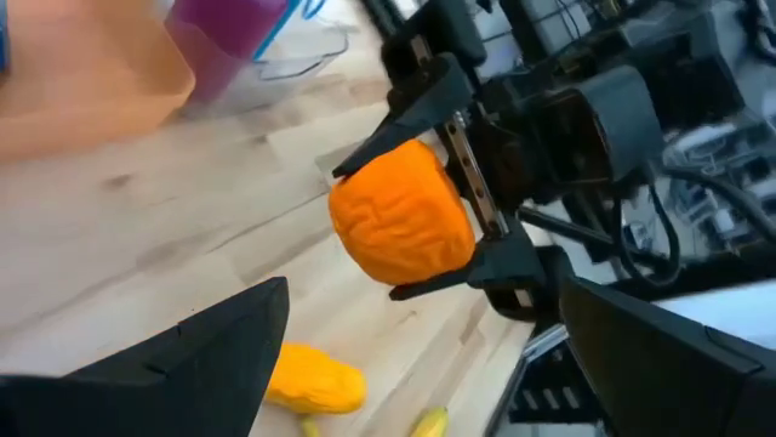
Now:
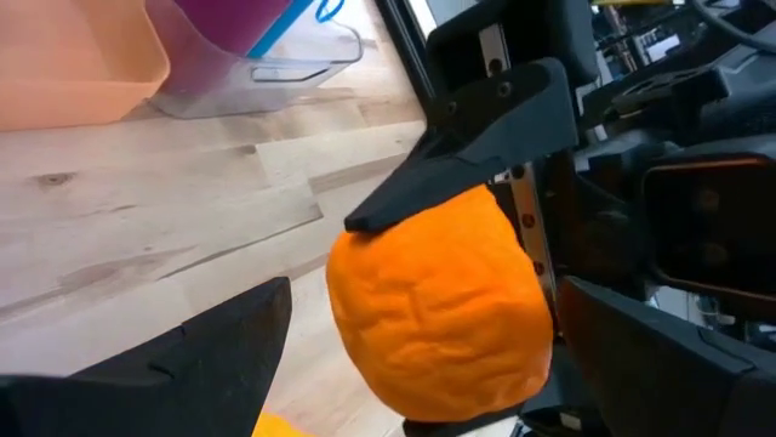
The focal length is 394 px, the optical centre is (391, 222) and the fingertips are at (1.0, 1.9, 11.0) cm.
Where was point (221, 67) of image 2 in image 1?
[234, 72]
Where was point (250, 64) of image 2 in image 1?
[257, 67]
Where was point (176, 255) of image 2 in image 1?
[218, 233]
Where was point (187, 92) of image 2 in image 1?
[209, 97]
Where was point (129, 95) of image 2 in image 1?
[163, 106]
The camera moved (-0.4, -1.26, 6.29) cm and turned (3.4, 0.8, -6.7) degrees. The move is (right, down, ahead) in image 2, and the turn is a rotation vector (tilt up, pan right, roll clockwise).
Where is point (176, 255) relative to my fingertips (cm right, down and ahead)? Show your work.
Same point in image 1: (218, 233)
Lens distortion: small
With the camera's turn undone = (218, 233) rotated by (-3.4, -0.8, 6.7) degrees = (210, 236)
Parallax in x = 210 - 176 = 34 px
Pixels from centre = 210 - 391 = -181 px
Depth = (focal length * move right - pixels from centre * move ahead) / parallax = (394 * (-0.4) - (-181) * 6.29) / 34 = (-157.6 - (-1138.49)) / 34 = 980.89 / 34 = 28.8 cm
Right of the camera ≈ -15.8 cm
Down from the camera ≈ 2.5 cm
From the fingertips = (right, down, depth) - fingertips = (-15.8, 2.5, 28.8) - (1.0, 1.9, 11.0) = (-16.8, 0.6, 17.8) cm
Would closing now pinch that exact spot? no
